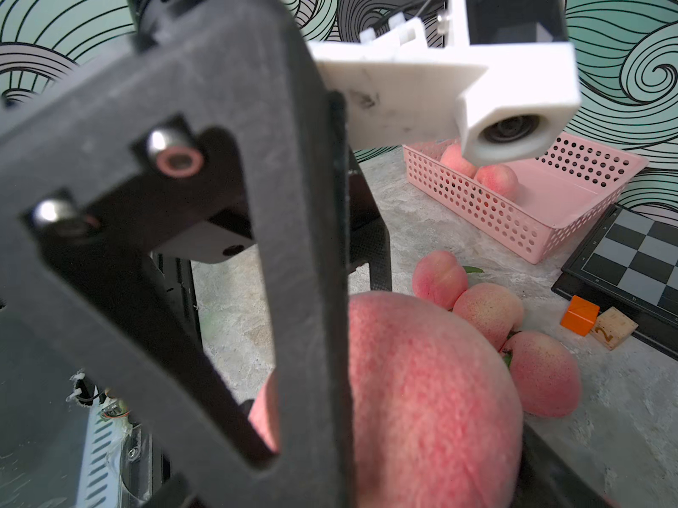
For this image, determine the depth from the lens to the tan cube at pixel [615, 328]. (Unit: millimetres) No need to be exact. 296mm
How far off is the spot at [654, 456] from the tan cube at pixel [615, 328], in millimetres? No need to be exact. 115mm
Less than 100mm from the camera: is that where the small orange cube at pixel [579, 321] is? no
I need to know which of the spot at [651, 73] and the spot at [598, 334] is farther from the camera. the spot at [651, 73]
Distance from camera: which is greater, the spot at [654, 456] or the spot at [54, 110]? the spot at [654, 456]
